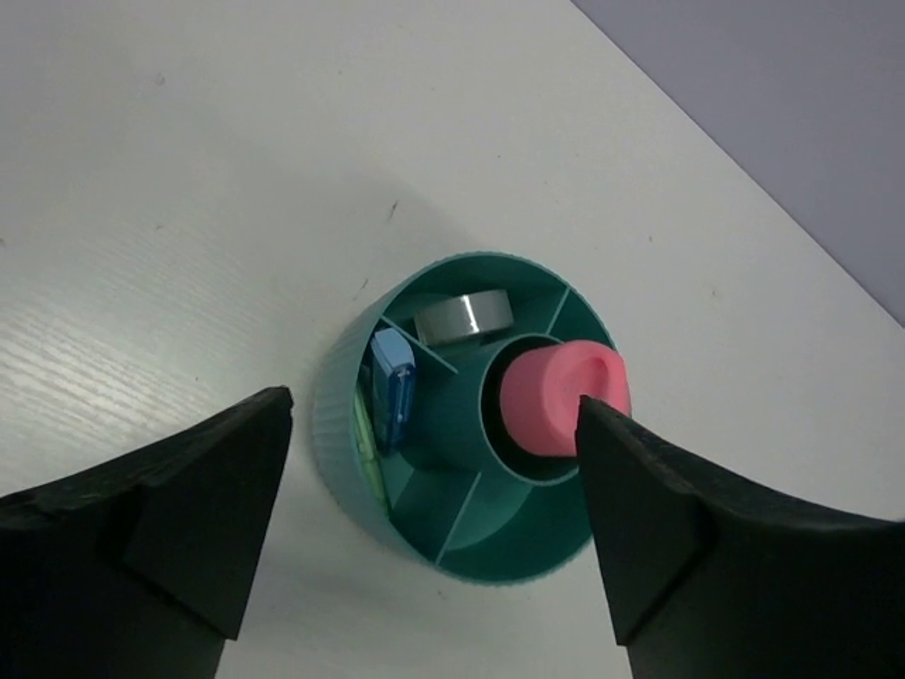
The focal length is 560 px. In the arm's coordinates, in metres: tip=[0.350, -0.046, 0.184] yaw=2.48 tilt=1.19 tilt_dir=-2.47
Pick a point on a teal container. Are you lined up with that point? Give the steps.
Teal container: at (488, 512)
Going straight down, the gripper lands at: (338, 428)
Error right in the image ≈ 0.109 m
Error up in the image ≈ -0.037 m
Image right, in the arm's axes = (cos(yaw), sin(yaw)) = (cos(2.48), sin(2.48)) = (-0.789, 0.614)
Image up, in the arm's axes = (-sin(yaw), cos(yaw)) = (-0.614, -0.789)
Move = error right * image right + error up * image up = 0.109 * (-0.789, 0.614) + (-0.037) * (-0.614, -0.789) = (-0.063, 0.096) m
Goal = tip + move = (0.350, -0.046) + (-0.063, 0.096) = (0.287, 0.050) m
Distance to move = sqrt((-0.063)^2 + 0.096^2) = 0.115 m
Lined up (within 0.02 m)? 0.115 >= 0.02, so no
